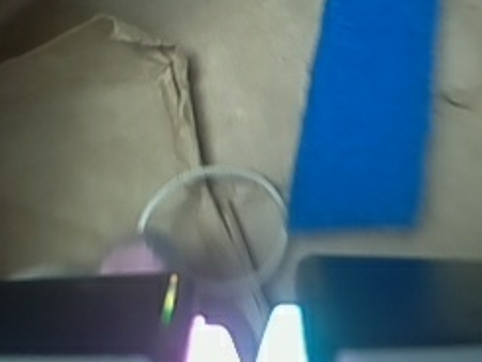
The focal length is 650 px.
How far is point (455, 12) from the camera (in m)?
0.161
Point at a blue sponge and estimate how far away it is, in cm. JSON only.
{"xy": [370, 79], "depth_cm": 15.9}
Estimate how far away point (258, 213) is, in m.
0.165
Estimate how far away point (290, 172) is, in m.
0.165
